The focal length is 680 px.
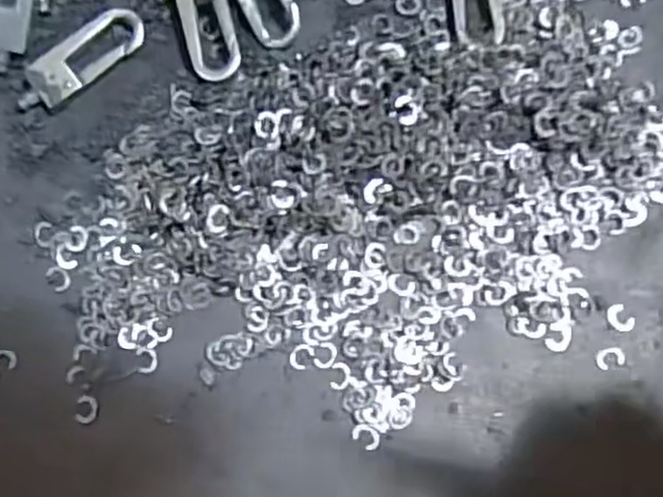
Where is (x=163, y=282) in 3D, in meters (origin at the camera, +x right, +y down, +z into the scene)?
(-0.049, 0.010, 0.196)

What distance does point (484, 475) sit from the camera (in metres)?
0.198

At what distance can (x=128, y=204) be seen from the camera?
0.202 m

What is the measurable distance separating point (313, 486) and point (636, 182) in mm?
130

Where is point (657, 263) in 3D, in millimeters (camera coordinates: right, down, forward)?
(95, 5, 212)

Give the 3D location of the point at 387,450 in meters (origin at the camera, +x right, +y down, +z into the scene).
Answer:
(0.016, 0.058, 0.197)

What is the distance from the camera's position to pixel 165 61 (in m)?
0.212

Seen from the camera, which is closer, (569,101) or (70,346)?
(70,346)

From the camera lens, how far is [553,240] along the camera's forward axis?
8.28 inches

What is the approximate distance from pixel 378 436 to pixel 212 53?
12.6 centimetres

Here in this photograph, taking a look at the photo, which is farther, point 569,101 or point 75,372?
point 569,101

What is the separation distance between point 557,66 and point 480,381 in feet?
0.320

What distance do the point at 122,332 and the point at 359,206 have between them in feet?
0.259

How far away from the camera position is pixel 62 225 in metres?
0.199

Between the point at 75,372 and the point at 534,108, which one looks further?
the point at 534,108

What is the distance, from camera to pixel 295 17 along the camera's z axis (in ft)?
0.692

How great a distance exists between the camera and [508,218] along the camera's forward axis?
8.23 inches

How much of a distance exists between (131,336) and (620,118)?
15.8 cm

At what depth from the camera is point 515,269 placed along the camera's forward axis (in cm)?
20.7

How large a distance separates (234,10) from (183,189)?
0.196 ft

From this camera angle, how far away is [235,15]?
211mm
